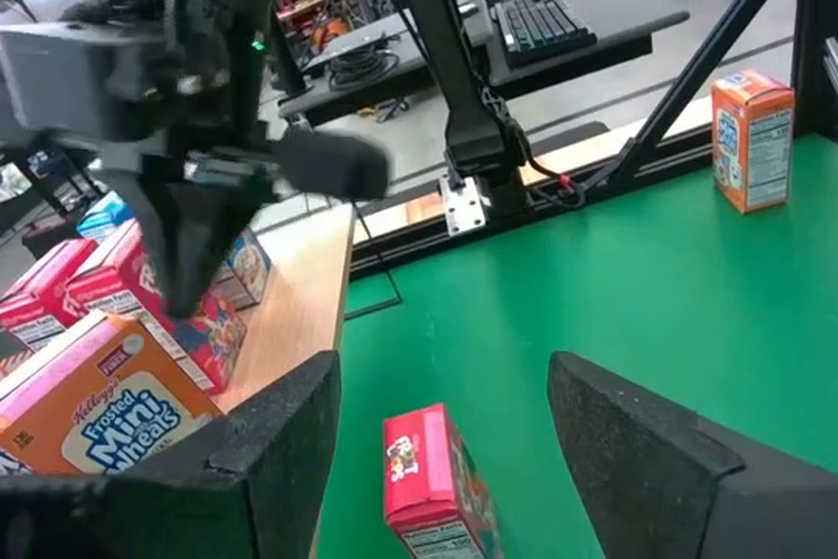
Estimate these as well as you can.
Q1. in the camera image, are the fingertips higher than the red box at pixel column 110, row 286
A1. No.

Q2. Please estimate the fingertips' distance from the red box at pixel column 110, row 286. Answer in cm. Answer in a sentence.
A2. The distance from the fingertips to the red box at pixel column 110, row 286 is 27.6 centimetres.

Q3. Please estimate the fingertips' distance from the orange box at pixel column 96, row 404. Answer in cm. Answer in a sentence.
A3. The distance from the fingertips to the orange box at pixel column 96, row 404 is 20.3 centimetres.

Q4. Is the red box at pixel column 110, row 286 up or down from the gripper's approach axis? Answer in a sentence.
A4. In the gripper's own frame, the vertical direction toward the red box at pixel column 110, row 286 is down.

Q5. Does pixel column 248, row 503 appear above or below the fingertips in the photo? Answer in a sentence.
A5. In the photo, pixel column 248, row 503 is below the fingertips.

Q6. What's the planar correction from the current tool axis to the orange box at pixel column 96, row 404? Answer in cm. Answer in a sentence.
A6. The alignment correction needed for the orange box at pixel column 96, row 404 in the gripper's own frame is 15.4 centimetres left and 7.9 centimetres down.

